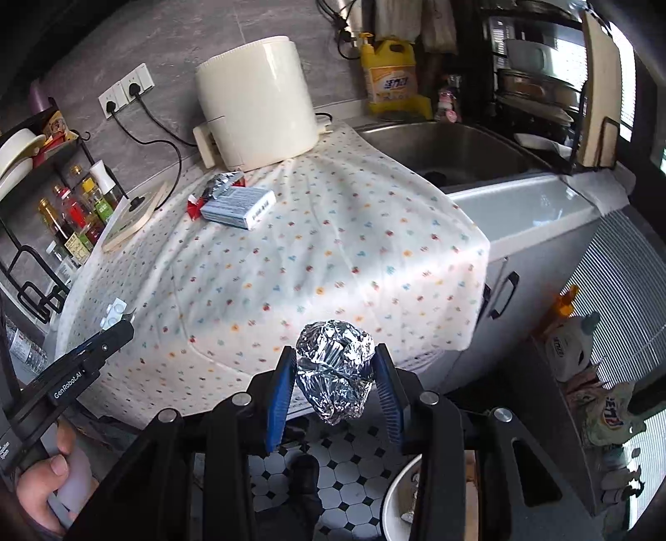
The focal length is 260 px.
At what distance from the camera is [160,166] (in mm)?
567

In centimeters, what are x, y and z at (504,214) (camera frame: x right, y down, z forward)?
(21.2, -8.7, 25.5)

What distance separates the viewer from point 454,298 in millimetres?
268

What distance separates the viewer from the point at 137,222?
420mm

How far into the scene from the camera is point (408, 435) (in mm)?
61

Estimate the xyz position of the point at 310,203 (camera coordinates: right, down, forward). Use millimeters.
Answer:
(-30, -111, 333)

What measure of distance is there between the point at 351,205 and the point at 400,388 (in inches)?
10.22

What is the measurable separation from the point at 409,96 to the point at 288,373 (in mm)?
715

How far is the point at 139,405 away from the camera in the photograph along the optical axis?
0.293 metres

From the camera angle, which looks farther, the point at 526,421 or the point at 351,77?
the point at 526,421

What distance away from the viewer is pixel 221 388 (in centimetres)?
29.3

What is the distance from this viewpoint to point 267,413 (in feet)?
0.225

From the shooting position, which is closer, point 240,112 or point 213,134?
point 240,112

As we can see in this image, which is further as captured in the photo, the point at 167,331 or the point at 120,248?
the point at 120,248

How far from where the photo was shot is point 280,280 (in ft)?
0.825

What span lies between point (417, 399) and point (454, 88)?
621mm

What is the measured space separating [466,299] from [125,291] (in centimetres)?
49.4
